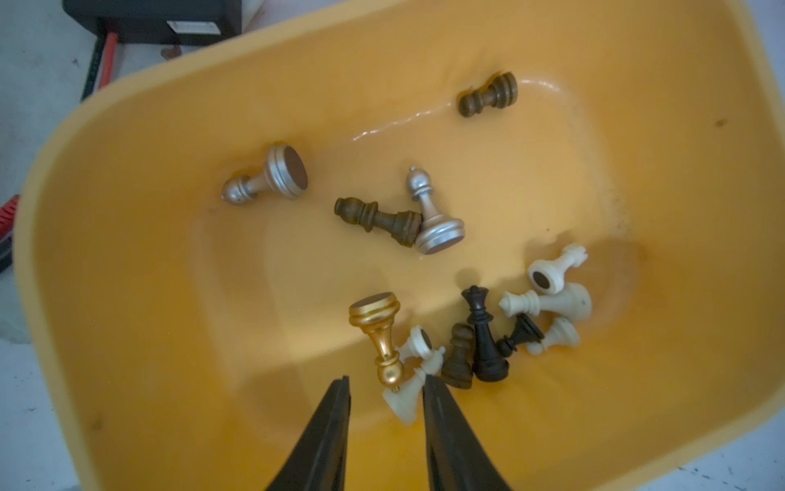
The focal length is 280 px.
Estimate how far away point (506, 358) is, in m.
0.148
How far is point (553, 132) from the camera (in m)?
0.151
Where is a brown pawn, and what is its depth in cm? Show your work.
Position in the image: (361, 213)
Edge pixels: (335, 204), (419, 232)
Apparent size = sqrt((419 - 335)^2 + (232 - 204)^2) = 89 px
Physical size ≈ 4.3 cm
Depth = focal length * physical size / apparent size = 280 * 4.3 / 89 = 13.5 cm
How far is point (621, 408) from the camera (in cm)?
10.7
